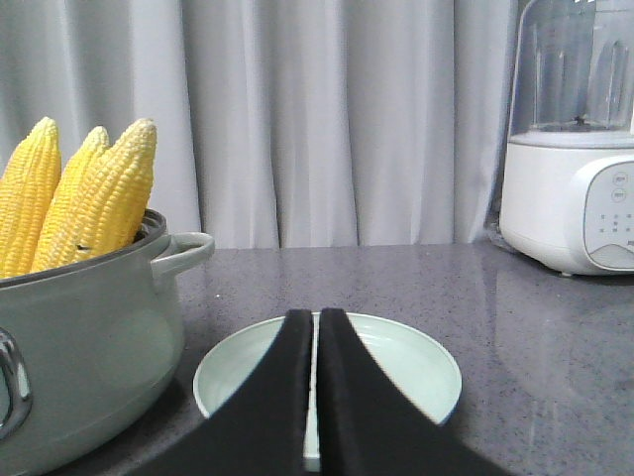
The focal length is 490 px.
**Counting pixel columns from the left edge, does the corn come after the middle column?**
no

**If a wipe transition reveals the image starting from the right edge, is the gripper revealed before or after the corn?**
before

